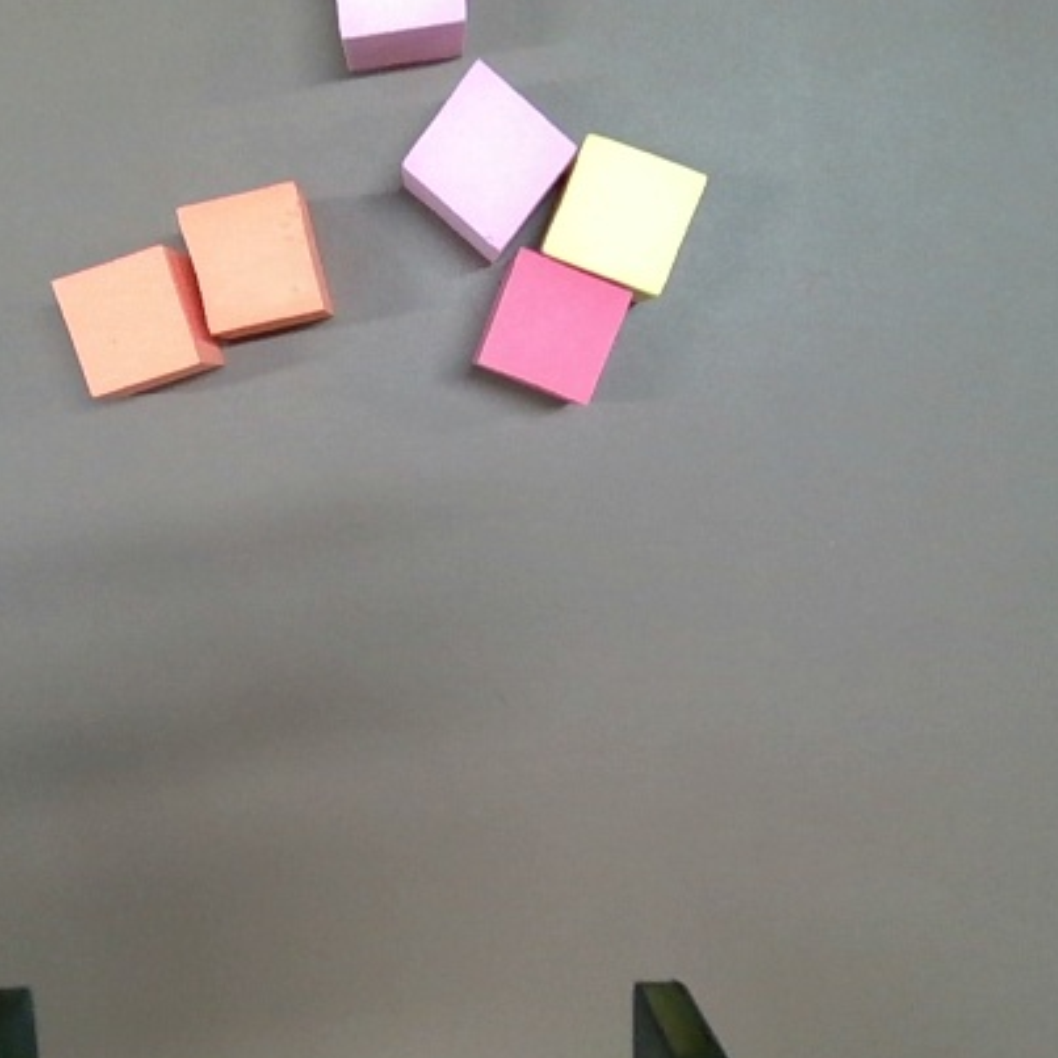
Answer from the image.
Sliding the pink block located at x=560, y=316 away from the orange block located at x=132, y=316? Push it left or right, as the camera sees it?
Right

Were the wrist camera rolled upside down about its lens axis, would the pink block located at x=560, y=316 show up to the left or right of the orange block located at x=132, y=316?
Left

